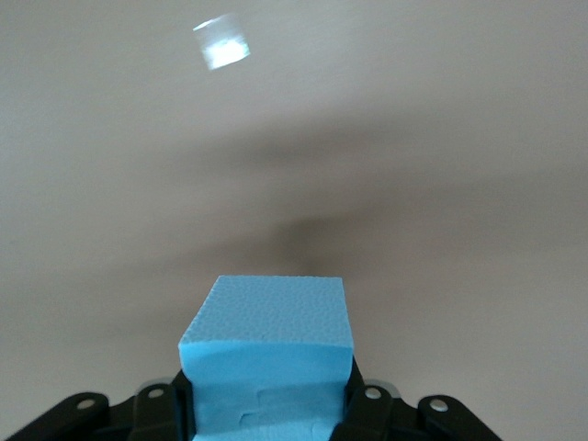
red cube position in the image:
Not found.
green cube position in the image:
No green cube visible.
